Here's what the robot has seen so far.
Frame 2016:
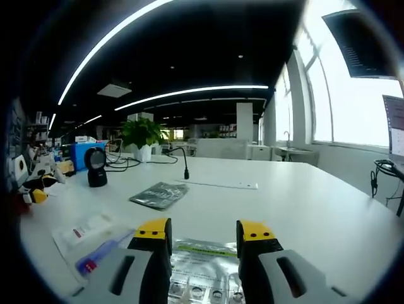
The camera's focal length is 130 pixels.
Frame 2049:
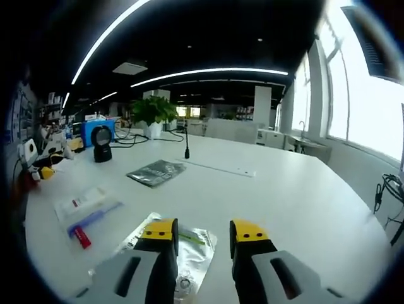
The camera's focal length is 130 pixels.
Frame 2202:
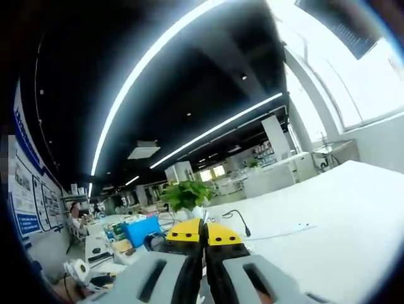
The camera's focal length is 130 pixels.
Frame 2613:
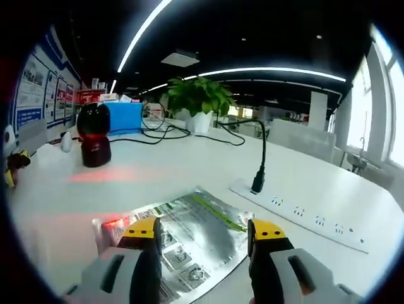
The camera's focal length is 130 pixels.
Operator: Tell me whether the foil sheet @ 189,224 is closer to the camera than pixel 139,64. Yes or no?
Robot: Yes.
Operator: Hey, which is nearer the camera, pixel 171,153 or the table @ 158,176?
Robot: The table @ 158,176.
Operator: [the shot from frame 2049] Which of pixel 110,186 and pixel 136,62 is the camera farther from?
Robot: Pixel 136,62.
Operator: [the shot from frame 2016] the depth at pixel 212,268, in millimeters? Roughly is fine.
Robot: Approx. 118 millimeters.
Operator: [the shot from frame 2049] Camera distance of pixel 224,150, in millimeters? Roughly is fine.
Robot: Approx. 675 millimeters.
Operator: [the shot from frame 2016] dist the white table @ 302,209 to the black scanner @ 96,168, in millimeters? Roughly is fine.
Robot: Approx. 622 millimeters.
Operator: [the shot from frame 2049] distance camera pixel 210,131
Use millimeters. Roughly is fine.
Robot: Approx. 1180 millimeters.
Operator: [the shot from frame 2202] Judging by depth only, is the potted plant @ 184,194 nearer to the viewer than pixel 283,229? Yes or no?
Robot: No.
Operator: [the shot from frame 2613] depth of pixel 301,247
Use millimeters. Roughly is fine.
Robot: Approx. 99 millimeters.
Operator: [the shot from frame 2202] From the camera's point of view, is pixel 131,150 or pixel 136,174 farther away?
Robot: Pixel 136,174.
